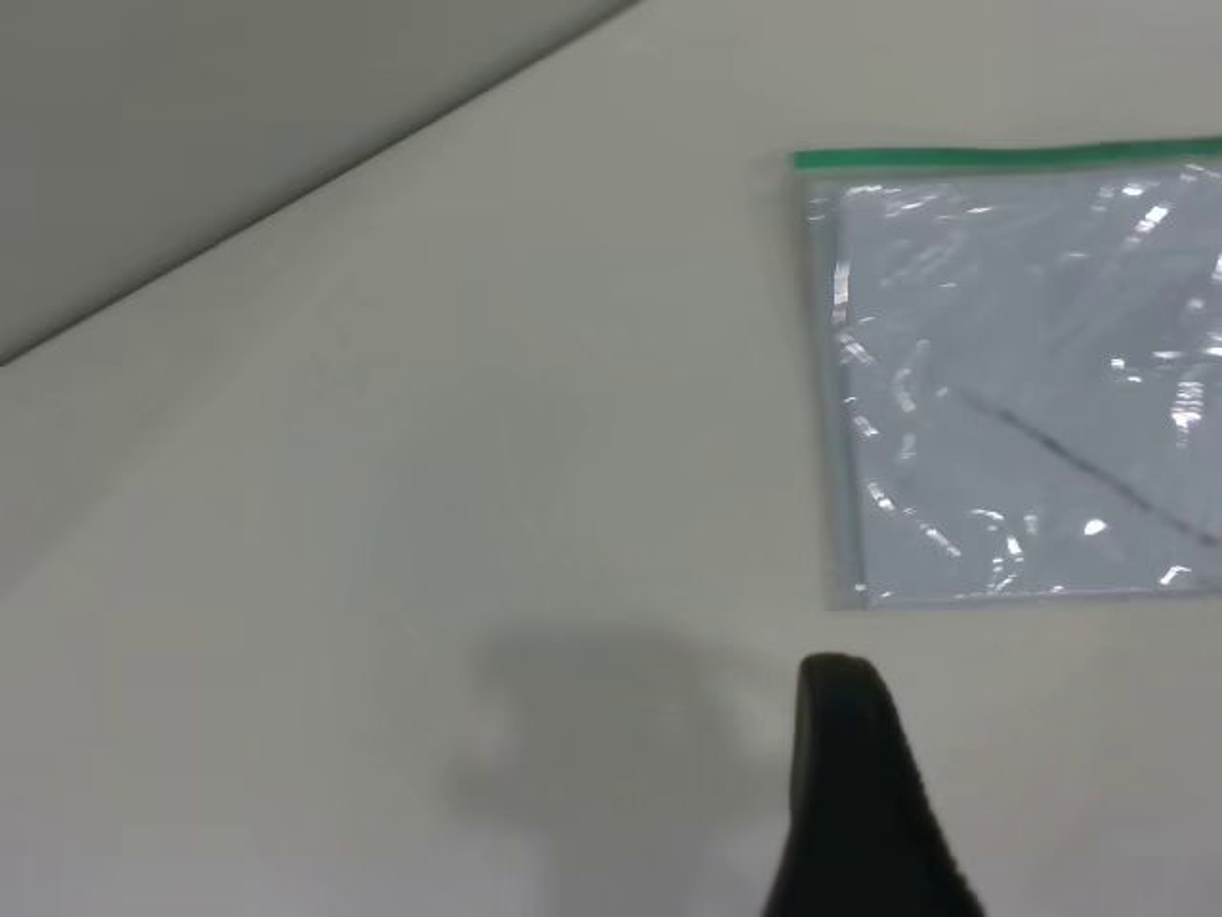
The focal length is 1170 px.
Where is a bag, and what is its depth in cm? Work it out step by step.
Position in the image: (1032, 384)
Edge pixels: (1007, 150), (1021, 599)
Span in pixels = √((1021 - 1007)² + (599 - 150)²) = 449 px
Physical span ≈ 23.7 cm
Distance from the camera = focal length · physical span / span in pixels = 1170 · 23.7 / 449 = 61.8 cm
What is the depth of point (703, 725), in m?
0.582
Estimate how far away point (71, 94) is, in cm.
47.3
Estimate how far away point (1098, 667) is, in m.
0.581
